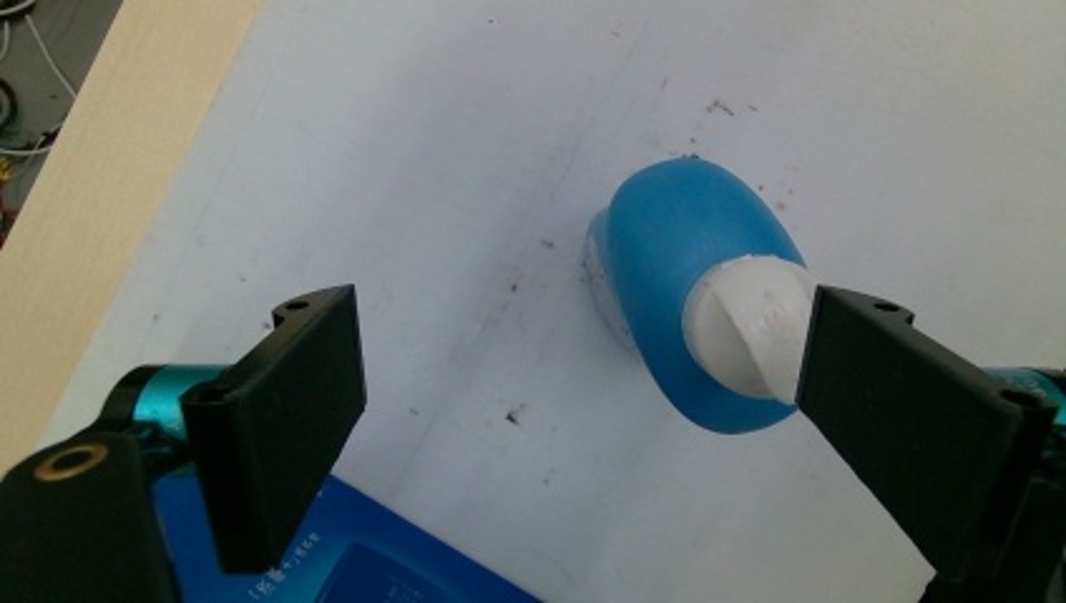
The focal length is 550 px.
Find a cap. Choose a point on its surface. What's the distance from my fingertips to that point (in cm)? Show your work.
Where the fingertips would meet: at (579, 337), depth ≈ 11.4 cm
Cap: at (745, 330), depth ≈ 11.8 cm
Ahead = object depth - fingertip depth = 11.8 - 11.4 = 0.4 cm
Right of the fingertips ≈ 3.6 cm
Down from the fingertips ≈ -0.1 cm
Total distance = √(ahead² + right² + down²) = √(0.4² + 3.6² + (-0.1)²) = 3.6 cm
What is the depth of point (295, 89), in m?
0.316
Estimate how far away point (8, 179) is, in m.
0.944
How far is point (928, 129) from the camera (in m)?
0.301
